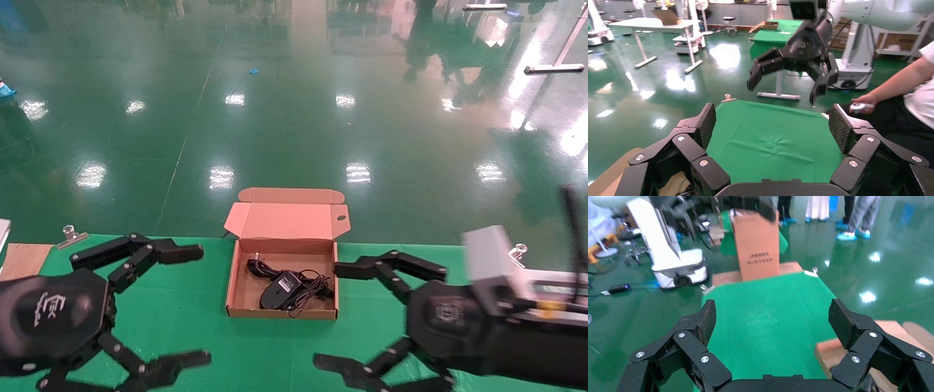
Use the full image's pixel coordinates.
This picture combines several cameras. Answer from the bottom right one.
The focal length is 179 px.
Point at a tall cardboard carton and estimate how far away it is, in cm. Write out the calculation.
Pixel: (757, 245)
Edge pixels: (736, 247), (778, 240)
Apparent size = sqrt((778 - 736)**2 + (247 - 240)**2) = 43 px
Actual size ~ 37.9 cm
Depth = focal length * actual size / apparent size = 179 * 37.9 / 43 = 157.8 cm
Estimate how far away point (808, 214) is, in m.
3.440
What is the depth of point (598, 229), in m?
3.060
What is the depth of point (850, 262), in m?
2.203
